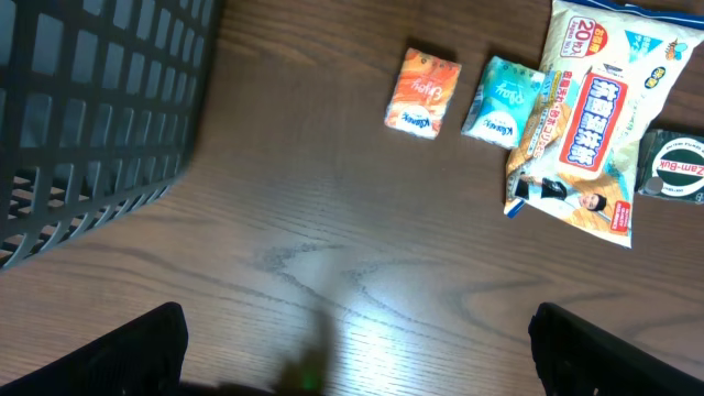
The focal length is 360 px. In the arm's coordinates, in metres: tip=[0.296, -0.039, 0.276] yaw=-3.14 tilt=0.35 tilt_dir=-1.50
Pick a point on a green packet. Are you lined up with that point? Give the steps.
Green packet: at (671, 168)
Spot straight below the gripper: (360, 202)
Offset right in the picture ≈ 0.296 m
Offset up in the picture ≈ 0.040 m
Picture right, in the arm's axes = (cos(yaw), sin(yaw)) = (cos(-3.14), sin(-3.14)) = (-1.000, -0.002)
Picture up, in the arm's axes = (-sin(yaw), cos(yaw)) = (0.002, -1.000)
Move = offset right × picture right + offset up × picture up = 0.296 × (-1.000, -0.002) + 0.040 × (0.002, -1.000) = (-0.296, -0.041) m
Target = tip + move = (0.296, -0.039) + (-0.296, -0.041) = (0.000, -0.080) m
Distance to move = √((-0.296)² + (-0.041)²) = 0.299 m
Lined up (within 0.02 m)? 0.299 ≥ 0.02, so no
